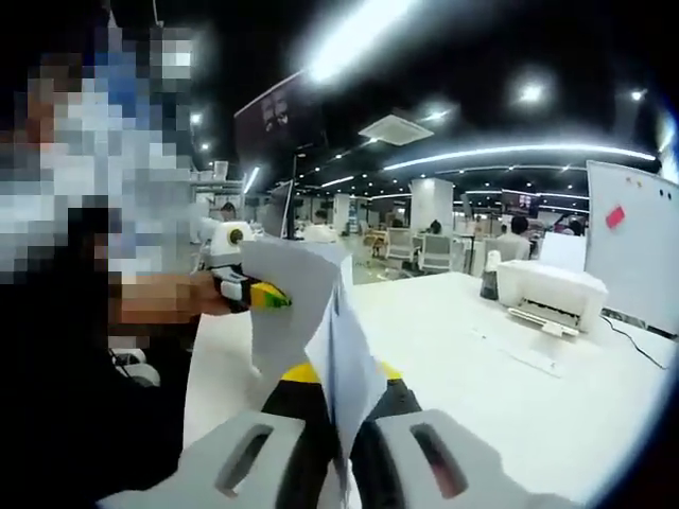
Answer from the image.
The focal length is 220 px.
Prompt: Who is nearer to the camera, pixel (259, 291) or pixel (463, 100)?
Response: pixel (259, 291)

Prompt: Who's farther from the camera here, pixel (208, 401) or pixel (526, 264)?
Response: pixel (526, 264)

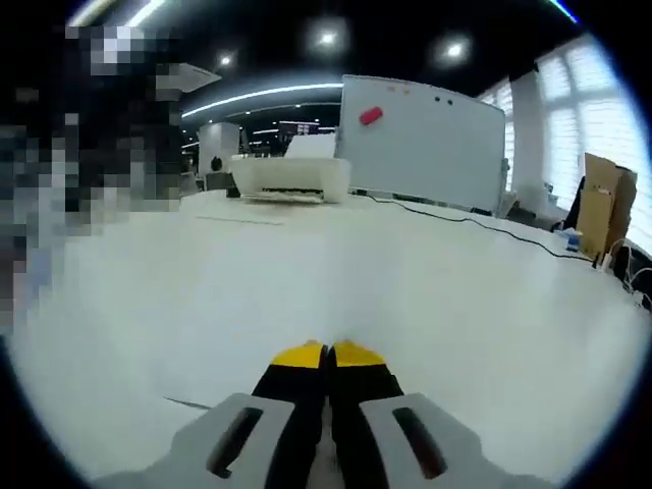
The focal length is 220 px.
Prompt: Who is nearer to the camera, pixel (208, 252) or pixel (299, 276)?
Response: pixel (299, 276)

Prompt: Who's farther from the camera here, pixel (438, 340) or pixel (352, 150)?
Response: pixel (352, 150)

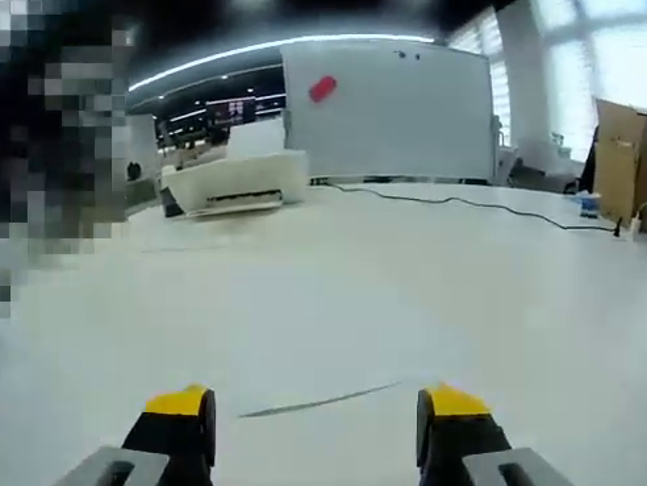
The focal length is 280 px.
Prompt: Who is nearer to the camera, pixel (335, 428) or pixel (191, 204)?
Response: pixel (335, 428)

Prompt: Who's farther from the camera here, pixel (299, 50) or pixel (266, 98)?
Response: pixel (266, 98)

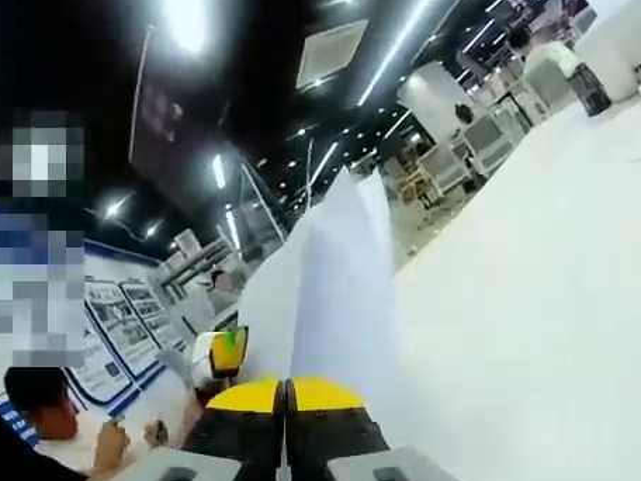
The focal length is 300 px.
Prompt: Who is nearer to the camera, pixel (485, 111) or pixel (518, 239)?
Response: pixel (518, 239)

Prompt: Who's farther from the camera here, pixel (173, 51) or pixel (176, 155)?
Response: pixel (176, 155)

